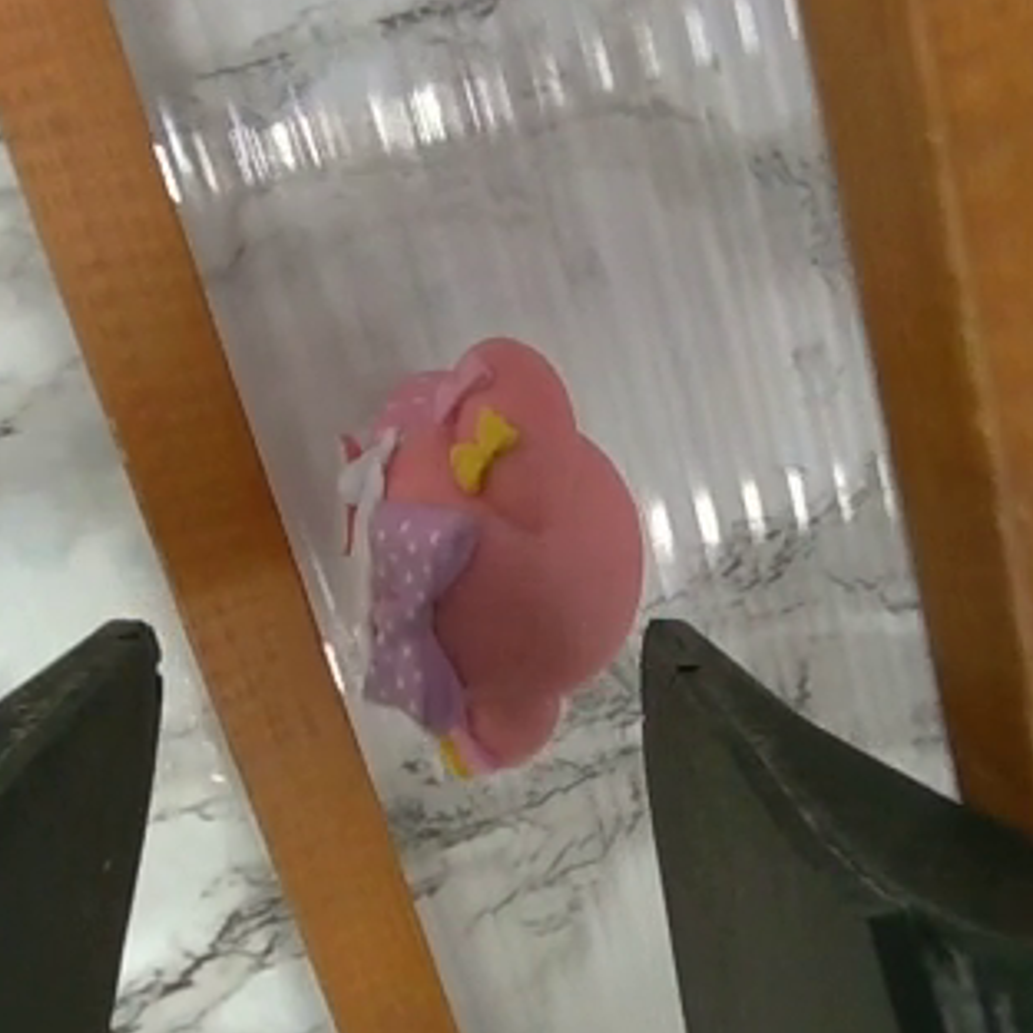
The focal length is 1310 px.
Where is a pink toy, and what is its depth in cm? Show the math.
Position in the image: (494, 544)
Edges: (474, 348), (517, 763)
Span in the image = sqrt((517 - 474)^2 + (763 - 348)^2) = 417 px
Physical span: about 5.6 cm
Distance = focal length * physical span / span in the image = 1310 * 5.6 / 417 = 17.6 cm
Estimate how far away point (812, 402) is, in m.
0.260
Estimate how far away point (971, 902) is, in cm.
7.1
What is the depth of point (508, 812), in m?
0.255
